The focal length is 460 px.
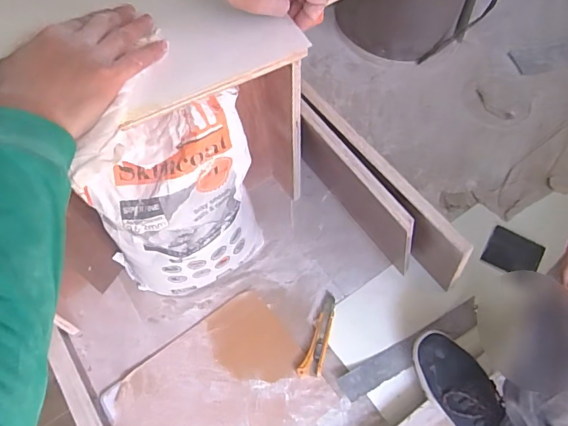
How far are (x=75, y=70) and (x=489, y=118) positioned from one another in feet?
2.983

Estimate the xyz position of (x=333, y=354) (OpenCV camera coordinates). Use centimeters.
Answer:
(8.7, 24.7, 80.8)

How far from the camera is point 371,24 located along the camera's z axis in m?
1.103

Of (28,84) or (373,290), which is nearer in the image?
(28,84)

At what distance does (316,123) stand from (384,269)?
1.050 ft

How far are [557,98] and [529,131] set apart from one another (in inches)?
4.62

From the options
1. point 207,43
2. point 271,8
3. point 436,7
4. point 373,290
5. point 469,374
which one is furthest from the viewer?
point 436,7

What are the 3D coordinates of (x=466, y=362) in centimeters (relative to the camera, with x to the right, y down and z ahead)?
(28.1, 23.1, 71.3)

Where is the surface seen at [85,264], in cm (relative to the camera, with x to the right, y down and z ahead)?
(-35.2, 9.2, 82.1)

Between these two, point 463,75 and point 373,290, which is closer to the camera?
point 373,290

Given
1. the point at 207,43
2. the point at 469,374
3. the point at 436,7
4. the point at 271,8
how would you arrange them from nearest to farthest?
the point at 271,8
the point at 207,43
the point at 469,374
the point at 436,7

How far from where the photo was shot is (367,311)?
0.845 m

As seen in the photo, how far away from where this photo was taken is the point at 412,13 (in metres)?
1.051

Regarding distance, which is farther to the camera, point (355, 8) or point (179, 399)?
point (355, 8)

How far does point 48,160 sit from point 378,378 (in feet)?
2.062

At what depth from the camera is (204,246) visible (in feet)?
2.404

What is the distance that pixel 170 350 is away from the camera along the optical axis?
0.829 meters

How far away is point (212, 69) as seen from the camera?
0.431 metres

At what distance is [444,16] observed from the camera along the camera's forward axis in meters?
1.029

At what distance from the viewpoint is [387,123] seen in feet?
3.462

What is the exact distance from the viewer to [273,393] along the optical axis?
784mm

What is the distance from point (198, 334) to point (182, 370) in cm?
6.7

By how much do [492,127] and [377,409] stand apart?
0.647 meters
